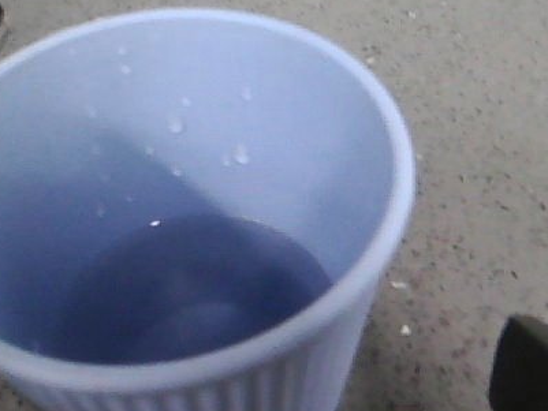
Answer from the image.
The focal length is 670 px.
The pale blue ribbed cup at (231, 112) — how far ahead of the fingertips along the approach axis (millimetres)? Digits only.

49

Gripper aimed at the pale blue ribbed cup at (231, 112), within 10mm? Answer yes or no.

No.

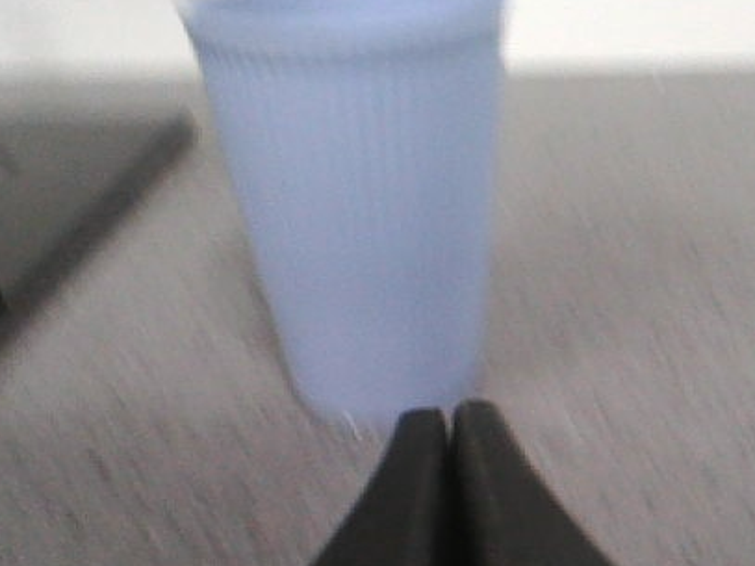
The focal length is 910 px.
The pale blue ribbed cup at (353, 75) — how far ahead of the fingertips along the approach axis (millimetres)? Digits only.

99

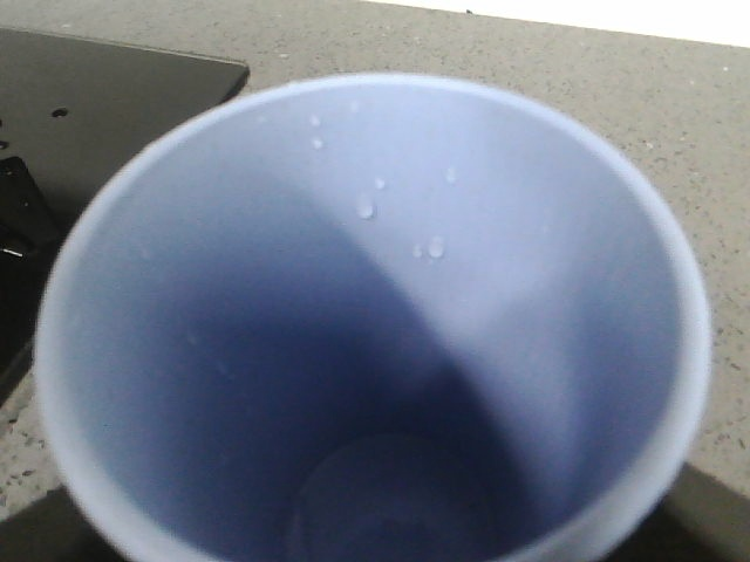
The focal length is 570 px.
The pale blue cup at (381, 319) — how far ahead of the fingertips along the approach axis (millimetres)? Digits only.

28

